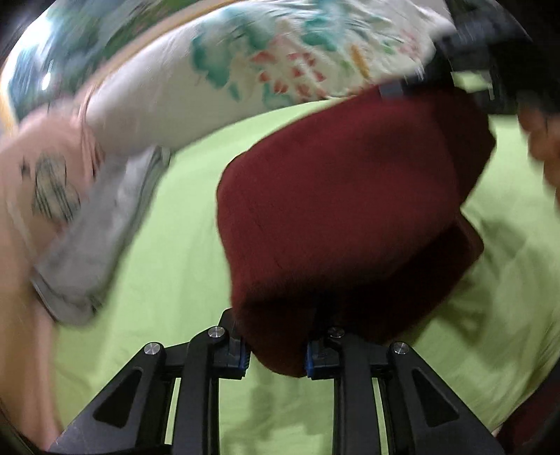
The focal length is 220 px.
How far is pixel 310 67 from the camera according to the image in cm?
45.8

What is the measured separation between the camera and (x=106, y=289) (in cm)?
27.6

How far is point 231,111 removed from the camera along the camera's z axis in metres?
0.52

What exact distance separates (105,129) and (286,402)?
778 millimetres

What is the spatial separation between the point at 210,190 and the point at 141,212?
183mm

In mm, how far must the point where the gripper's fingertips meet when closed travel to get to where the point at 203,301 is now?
123

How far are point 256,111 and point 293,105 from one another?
0.342ft

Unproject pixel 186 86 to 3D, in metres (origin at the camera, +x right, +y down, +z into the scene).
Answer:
(-0.238, -0.397, 0.441)

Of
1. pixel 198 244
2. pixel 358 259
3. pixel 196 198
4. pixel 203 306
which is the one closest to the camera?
pixel 358 259

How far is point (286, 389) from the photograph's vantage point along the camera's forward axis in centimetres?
13.4

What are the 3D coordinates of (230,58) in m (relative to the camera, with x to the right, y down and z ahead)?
(-0.117, -0.457, 0.410)

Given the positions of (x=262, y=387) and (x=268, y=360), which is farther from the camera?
(x=262, y=387)

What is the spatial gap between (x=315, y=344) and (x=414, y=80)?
7.11 inches

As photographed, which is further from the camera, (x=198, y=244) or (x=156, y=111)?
(x=156, y=111)

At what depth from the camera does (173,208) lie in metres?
0.38

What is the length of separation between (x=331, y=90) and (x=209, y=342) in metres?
0.66

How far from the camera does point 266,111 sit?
531mm

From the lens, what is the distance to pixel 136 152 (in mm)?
527

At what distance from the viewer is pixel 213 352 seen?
6.9 cm

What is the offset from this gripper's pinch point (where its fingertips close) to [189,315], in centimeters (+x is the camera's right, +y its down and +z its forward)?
(-9.3, 5.2, 7.9)

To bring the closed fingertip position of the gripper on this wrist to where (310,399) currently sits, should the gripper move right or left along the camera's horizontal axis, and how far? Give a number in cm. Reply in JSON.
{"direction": "right", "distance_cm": 2.6}

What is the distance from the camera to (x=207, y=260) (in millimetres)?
262

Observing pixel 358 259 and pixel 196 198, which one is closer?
pixel 358 259

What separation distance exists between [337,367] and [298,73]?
0.63 meters

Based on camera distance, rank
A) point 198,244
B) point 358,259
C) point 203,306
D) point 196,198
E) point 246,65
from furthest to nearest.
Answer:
point 246,65
point 196,198
point 198,244
point 203,306
point 358,259

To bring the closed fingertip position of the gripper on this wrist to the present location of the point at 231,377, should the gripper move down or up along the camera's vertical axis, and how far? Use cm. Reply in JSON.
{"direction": "down", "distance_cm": 1.8}

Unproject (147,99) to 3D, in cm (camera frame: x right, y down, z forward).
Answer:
(-36.0, -37.9, 43.8)
